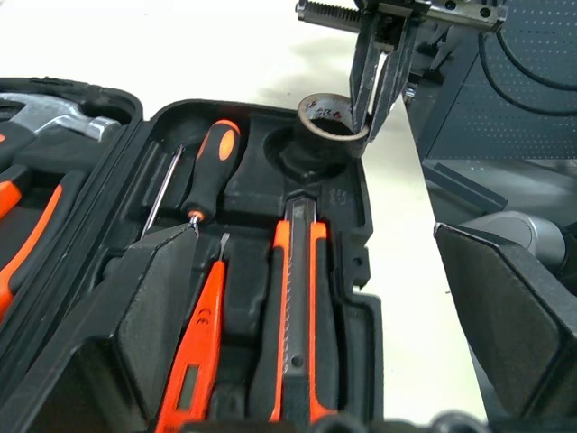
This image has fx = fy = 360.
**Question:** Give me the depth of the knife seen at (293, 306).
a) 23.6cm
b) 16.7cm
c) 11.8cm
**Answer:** b

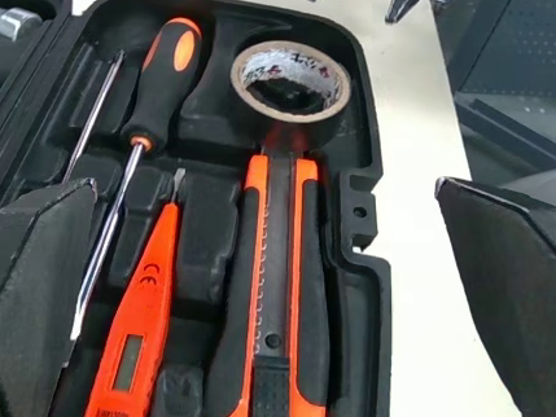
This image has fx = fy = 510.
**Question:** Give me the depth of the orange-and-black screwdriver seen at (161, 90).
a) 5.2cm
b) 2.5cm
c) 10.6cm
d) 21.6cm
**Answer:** d

